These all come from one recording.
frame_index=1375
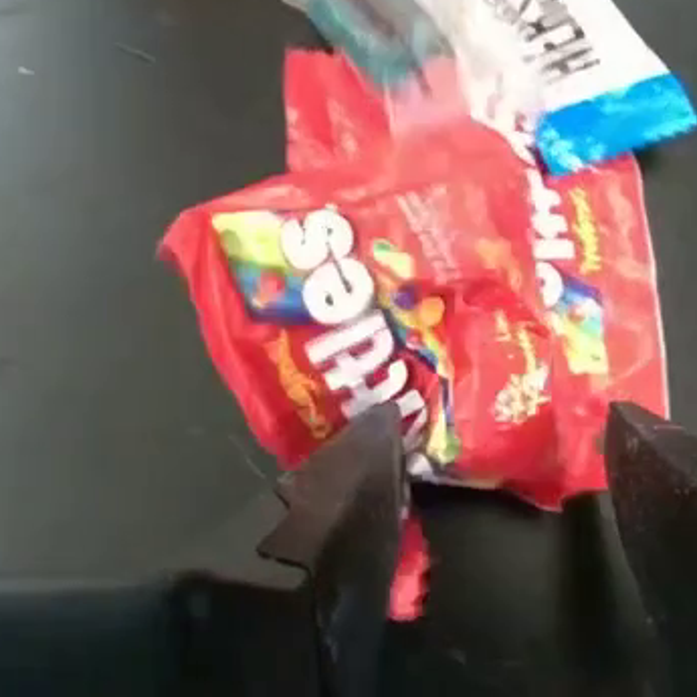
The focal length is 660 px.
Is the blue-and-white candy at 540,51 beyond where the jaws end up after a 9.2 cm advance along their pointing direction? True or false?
False.
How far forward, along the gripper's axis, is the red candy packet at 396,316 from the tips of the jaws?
0.8 cm.
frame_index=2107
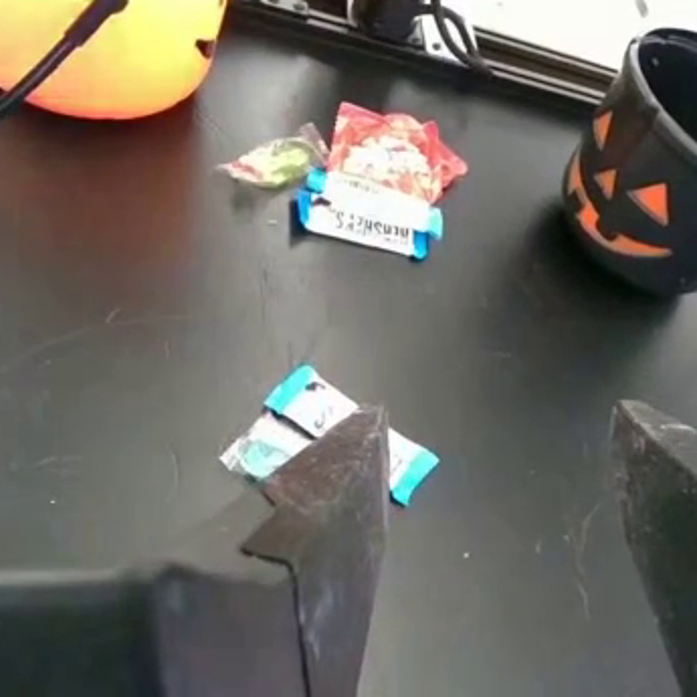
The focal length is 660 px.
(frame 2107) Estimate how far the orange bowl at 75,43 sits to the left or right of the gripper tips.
18.9 cm to the left.
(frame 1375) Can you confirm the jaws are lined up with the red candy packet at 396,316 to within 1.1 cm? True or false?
False.
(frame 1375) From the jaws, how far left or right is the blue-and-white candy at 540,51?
1.2 cm to the right.
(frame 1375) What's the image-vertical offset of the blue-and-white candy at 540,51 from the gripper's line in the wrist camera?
6.2 cm up.
